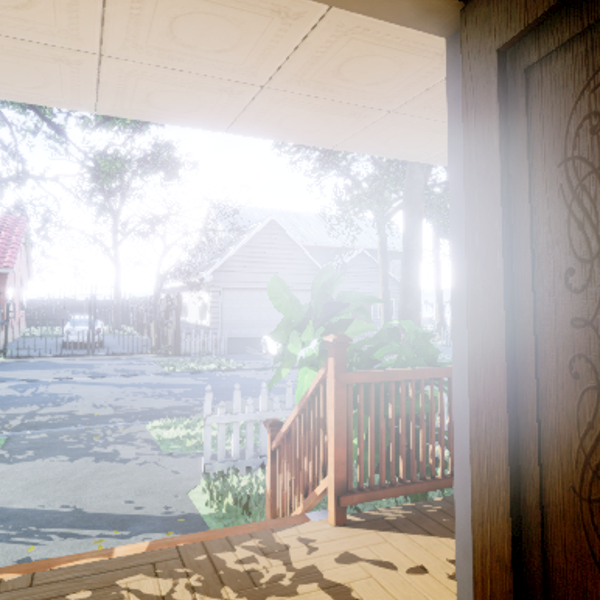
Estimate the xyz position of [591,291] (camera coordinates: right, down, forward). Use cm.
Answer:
(50, -2, 85)

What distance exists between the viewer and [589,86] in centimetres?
83

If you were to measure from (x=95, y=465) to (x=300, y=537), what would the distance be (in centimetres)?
506

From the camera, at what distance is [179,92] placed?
10.8 feet

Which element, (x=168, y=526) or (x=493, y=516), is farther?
(x=168, y=526)

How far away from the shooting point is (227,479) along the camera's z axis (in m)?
6.35

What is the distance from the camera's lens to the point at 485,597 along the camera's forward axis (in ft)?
3.66

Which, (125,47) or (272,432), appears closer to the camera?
(125,47)

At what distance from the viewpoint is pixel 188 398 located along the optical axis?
12.8 m

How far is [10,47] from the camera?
8.87 ft

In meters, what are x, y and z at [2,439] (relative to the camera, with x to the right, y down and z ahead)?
(-5.19, 2.38, 8.99)

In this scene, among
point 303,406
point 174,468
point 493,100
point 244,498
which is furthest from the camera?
point 174,468

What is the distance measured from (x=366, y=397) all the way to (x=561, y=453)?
11.0 ft

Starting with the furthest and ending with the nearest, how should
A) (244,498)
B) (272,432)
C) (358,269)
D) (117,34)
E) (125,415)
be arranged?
(358,269) → (125,415) → (244,498) → (272,432) → (117,34)

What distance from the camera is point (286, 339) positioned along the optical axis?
4364 mm

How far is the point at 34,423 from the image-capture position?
1014cm

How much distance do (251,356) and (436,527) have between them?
1864 cm

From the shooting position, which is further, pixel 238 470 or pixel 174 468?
pixel 174 468

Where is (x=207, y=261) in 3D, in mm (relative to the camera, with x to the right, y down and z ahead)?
(-5107, -2208, 27399)

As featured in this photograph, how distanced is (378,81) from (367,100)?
0.97 ft

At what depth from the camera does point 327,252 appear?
3540cm

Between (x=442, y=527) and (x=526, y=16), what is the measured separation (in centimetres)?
305

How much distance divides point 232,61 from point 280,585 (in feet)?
9.29
